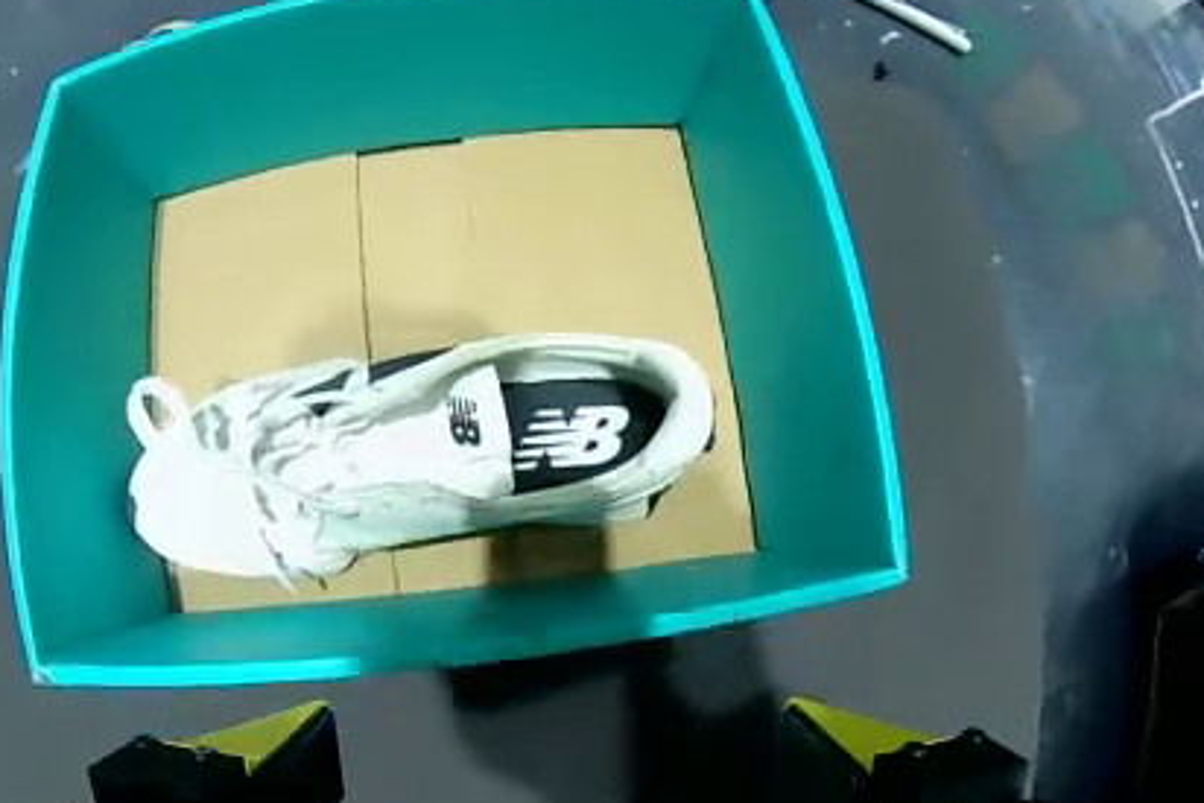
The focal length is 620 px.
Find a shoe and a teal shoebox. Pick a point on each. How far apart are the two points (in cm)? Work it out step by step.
Shoe: at (308, 468), depth: about 25.1 cm
Teal shoebox: at (360, 68), depth: about 25.9 cm
Offset in the image plane: about 21.3 cm
Depth offset = 25.9 - 25.1 = 0.8 cm
Straight-line distance = sqrt(offset in the image plane^2 + depth offset^2) = sqrt(21.3^2 + 0.8^2) = 21.3 cm
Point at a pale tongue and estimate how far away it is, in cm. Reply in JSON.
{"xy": [451, 445], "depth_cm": 24.2}
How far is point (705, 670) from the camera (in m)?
0.355
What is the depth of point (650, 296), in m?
0.357
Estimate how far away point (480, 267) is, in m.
0.345
